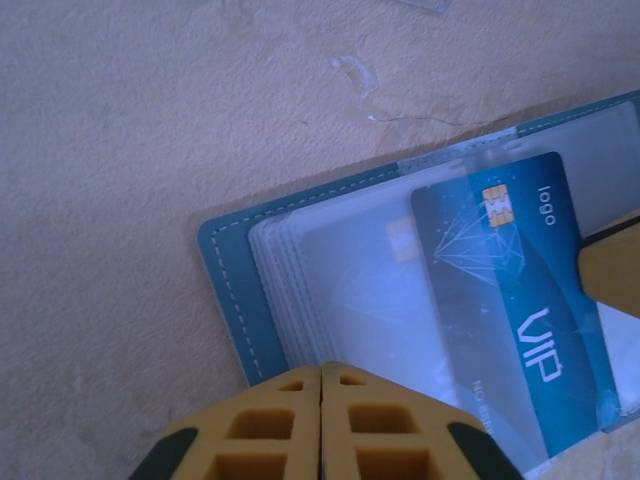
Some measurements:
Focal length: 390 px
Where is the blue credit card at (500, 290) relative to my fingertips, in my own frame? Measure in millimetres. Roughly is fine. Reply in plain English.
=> Estimate: 50 mm to the right, 12 mm up and 21 mm forward.
